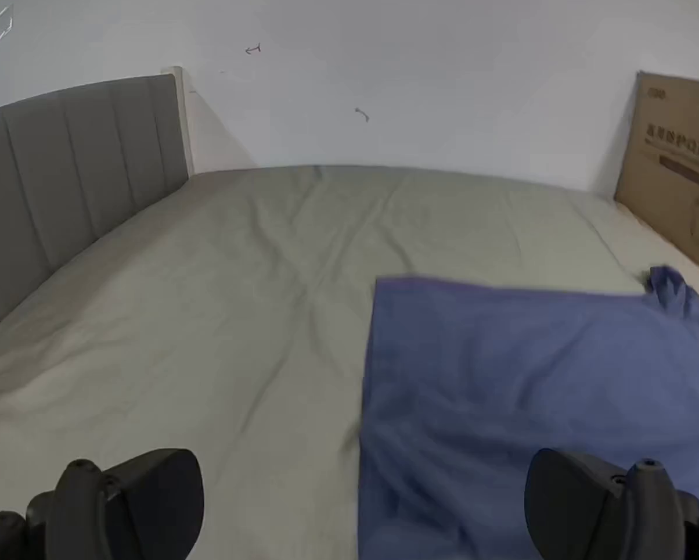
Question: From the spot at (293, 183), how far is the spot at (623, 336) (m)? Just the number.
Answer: 0.782

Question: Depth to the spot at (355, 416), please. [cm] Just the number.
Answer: 25.6

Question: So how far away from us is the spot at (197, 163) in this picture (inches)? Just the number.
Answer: 41.6

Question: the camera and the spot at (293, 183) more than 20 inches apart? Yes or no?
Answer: yes

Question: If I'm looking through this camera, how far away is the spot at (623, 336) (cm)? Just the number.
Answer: 32.2

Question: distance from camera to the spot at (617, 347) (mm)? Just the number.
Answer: 307

